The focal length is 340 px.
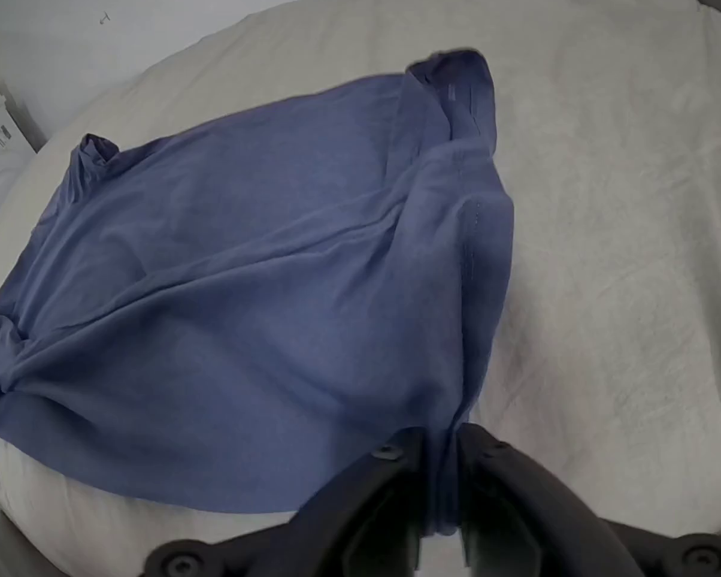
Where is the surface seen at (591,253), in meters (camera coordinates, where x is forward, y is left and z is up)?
(0.147, -0.119, 0.018)

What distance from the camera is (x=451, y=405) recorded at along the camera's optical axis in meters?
0.13

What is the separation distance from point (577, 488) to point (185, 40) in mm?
1368

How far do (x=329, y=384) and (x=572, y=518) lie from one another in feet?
0.41

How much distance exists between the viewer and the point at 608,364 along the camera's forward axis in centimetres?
12.2

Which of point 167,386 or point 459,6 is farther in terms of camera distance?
point 459,6

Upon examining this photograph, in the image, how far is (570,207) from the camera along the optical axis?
16.3 cm

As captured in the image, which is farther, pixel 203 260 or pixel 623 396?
pixel 203 260

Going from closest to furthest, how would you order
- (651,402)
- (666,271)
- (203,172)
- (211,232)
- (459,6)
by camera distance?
(651,402) → (666,271) → (211,232) → (203,172) → (459,6)

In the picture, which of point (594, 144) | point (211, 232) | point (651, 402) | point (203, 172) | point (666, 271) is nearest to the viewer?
point (651, 402)

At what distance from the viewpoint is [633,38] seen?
0.760 feet

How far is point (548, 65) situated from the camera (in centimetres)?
23.5

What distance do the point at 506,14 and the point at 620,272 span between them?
393 millimetres

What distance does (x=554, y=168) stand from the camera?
0.588 feet

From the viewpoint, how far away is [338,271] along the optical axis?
18.4cm

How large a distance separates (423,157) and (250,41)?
0.54 meters

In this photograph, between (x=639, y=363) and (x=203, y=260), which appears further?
(x=203, y=260)

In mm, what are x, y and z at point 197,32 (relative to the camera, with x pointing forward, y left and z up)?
(845, 590, 805)

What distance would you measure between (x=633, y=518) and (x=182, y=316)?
26.7 cm

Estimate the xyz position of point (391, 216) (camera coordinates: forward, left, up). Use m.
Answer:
(0.188, -0.017, 0.040)

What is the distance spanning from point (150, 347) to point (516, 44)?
16.34 inches

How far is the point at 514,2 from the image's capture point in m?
0.34

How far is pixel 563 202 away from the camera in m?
0.17
